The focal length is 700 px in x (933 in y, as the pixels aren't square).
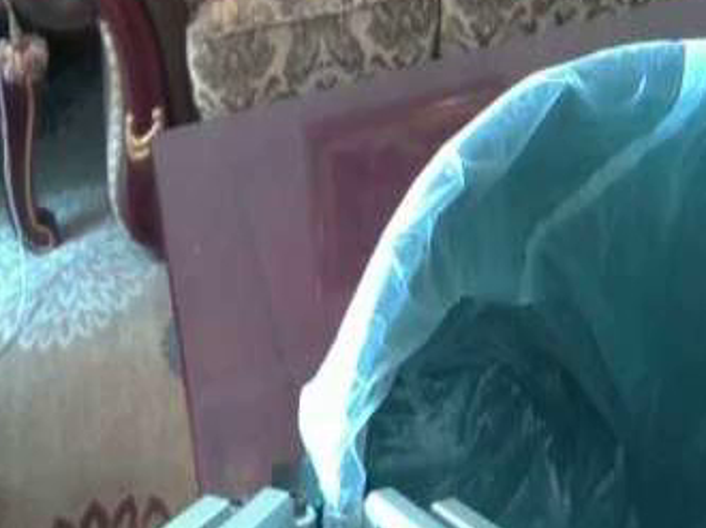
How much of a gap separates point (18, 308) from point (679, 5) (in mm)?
1330

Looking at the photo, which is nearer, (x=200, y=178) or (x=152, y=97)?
(x=200, y=178)

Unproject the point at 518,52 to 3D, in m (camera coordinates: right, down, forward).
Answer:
(0.240, -0.233, 1.042)

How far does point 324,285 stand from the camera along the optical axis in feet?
2.561

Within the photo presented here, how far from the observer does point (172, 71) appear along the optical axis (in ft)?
4.368

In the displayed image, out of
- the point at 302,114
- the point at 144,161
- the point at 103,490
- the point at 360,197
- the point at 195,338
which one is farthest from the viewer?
the point at 144,161

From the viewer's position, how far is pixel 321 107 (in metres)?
0.992

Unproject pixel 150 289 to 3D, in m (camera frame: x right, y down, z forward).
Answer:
(-0.434, 0.041, 1.461)

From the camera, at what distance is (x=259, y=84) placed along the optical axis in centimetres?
135.0

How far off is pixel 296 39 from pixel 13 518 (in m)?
0.837

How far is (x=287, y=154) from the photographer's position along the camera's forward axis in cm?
94.0

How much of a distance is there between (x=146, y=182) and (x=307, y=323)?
737 mm

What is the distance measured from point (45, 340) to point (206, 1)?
61.7cm

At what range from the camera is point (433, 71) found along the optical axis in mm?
1051

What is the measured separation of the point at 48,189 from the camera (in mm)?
1510

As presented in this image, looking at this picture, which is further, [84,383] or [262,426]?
[84,383]

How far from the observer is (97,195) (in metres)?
1.541

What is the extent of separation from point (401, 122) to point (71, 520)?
0.756 meters

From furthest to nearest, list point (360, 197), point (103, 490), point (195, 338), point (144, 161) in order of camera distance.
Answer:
point (144, 161) > point (103, 490) > point (360, 197) > point (195, 338)

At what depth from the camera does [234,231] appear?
842 millimetres

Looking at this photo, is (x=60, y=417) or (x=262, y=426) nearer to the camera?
(x=262, y=426)

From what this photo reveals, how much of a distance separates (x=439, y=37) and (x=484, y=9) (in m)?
0.097

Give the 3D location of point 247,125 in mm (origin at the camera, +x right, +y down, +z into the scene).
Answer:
(-150, -148, 973)
